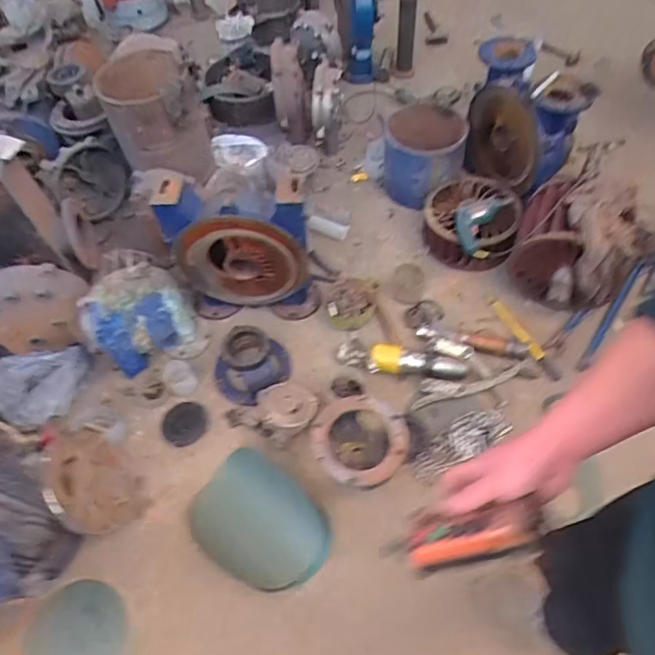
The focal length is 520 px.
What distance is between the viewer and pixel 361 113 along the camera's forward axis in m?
2.377

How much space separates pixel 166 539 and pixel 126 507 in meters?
0.139

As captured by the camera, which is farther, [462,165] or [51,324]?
[462,165]

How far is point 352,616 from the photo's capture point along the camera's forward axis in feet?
4.082

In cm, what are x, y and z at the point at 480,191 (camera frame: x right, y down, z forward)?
(56.3, -49.9, 190.9)

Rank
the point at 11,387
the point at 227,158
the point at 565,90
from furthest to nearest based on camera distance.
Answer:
the point at 227,158, the point at 565,90, the point at 11,387

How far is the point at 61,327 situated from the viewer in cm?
159.8

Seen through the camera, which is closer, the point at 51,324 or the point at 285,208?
the point at 285,208

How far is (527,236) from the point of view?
157.6 centimetres

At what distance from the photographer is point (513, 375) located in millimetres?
1574

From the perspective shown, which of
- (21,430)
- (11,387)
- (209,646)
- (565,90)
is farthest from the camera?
(565,90)

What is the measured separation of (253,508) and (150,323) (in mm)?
624

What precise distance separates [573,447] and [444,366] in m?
1.035

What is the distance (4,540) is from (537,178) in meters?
1.919

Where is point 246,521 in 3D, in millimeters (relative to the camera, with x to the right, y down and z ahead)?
(-209, 501, 1345)

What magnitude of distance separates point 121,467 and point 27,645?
46.6 cm

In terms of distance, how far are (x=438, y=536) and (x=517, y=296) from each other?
1.308 m

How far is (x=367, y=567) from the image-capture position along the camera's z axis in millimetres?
1316

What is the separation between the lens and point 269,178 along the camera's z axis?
195.4 centimetres

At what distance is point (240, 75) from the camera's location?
259.4 cm

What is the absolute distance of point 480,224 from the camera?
177.0 centimetres

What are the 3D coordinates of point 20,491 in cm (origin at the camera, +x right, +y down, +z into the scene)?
(-70.2, 37.6, 119.2)
